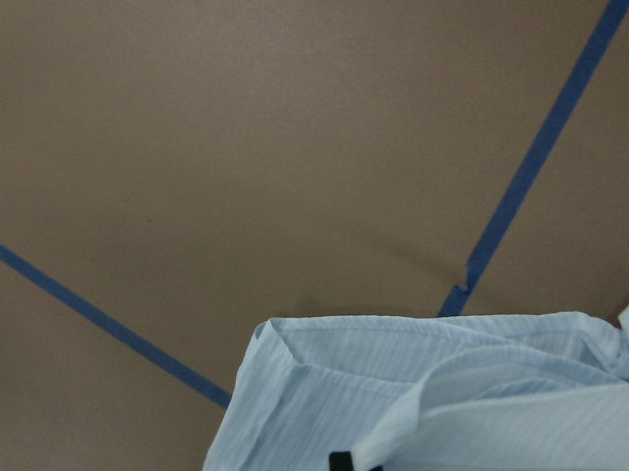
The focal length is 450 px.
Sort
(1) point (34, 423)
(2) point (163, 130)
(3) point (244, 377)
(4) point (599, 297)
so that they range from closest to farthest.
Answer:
(4) point (599, 297) < (3) point (244, 377) < (2) point (163, 130) < (1) point (34, 423)

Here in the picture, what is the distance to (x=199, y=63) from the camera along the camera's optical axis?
11.12 inches

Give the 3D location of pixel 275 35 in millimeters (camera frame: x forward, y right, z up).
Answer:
(269, -24, 118)

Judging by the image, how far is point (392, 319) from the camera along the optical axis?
0.249m

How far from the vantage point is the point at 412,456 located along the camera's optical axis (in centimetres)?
21.1

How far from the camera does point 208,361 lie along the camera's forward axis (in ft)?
0.914

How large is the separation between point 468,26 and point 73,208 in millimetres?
267

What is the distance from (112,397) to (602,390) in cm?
28.2

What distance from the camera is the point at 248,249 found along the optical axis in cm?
27.3

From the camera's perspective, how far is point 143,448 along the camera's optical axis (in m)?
0.290

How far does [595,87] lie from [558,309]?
11.3 cm

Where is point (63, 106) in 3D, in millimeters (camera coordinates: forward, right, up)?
(303, -168, 85)

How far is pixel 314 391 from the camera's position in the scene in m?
0.259

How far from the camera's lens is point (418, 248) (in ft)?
0.810

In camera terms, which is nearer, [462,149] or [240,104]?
[462,149]

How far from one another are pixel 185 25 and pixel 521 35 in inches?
7.74

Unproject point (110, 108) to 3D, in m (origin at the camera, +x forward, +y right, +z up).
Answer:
(0.296, -0.134, 0.082)

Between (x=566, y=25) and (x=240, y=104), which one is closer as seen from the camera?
(x=566, y=25)

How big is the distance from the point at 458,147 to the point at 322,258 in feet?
0.313

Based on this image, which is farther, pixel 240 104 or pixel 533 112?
pixel 240 104

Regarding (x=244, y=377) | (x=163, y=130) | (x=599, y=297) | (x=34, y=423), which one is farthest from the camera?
(x=34, y=423)

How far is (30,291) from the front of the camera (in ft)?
1.022

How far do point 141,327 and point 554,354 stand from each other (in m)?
0.241
